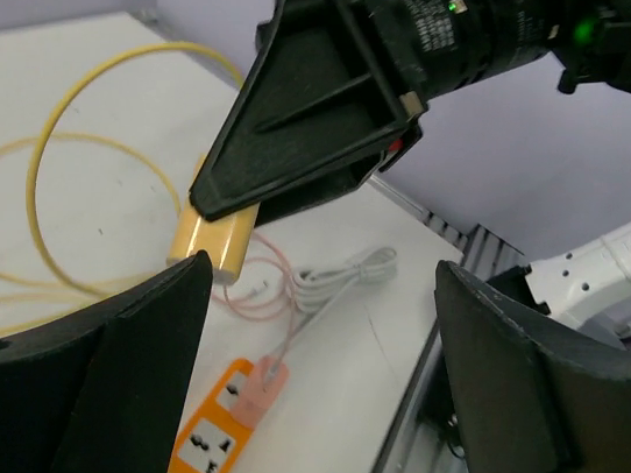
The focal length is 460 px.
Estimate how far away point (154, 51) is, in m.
0.727
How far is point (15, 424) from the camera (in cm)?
6.1
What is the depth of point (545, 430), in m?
0.071
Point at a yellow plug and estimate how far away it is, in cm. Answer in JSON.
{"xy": [224, 239], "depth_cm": 16.4}
